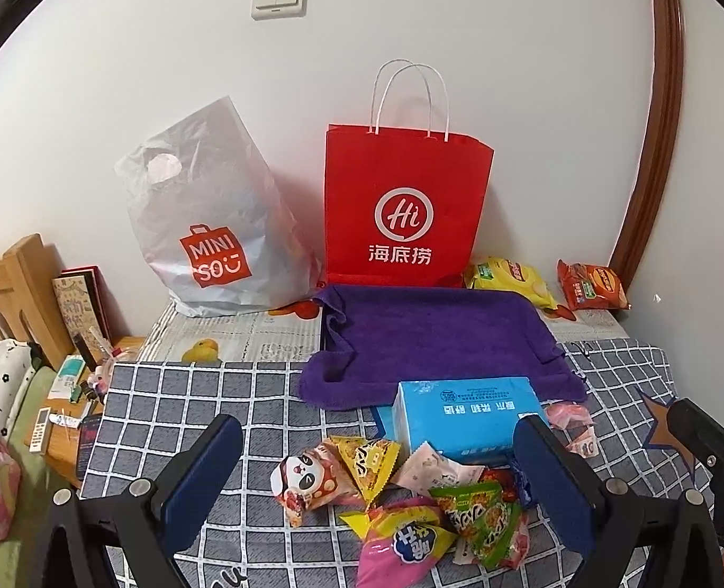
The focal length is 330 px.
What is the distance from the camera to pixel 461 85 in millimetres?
452

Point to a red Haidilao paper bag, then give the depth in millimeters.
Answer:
(406,205), 446 millimeters

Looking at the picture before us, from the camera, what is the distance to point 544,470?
0.075m

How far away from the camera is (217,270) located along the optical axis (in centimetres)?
43.5

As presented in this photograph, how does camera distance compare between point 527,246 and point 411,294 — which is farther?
point 527,246

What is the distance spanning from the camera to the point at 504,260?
0.586 meters

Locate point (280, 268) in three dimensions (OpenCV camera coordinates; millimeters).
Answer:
(-118, -39, 463)

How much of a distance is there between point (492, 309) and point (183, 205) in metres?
0.492

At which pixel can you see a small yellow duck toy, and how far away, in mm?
(201, 351), 415 mm

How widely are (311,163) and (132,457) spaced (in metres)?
0.500

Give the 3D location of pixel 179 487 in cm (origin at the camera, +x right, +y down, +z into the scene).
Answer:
(-4.7, 4.7, 6.2)

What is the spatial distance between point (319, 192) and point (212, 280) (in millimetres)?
234

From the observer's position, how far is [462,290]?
0.518m

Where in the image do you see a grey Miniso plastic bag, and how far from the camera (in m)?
(209, 220), 0.384 m

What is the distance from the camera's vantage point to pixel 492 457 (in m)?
0.273

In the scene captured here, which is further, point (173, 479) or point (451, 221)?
point (451, 221)

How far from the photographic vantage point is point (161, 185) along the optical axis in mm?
332

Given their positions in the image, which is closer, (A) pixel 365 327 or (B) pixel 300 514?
(B) pixel 300 514

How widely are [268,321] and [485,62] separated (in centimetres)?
56.4

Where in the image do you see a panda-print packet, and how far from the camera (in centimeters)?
(308, 480), 23.0 centimeters

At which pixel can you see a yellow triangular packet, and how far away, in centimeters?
(365, 459), 25.5 centimeters

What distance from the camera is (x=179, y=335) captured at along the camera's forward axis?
0.440 metres
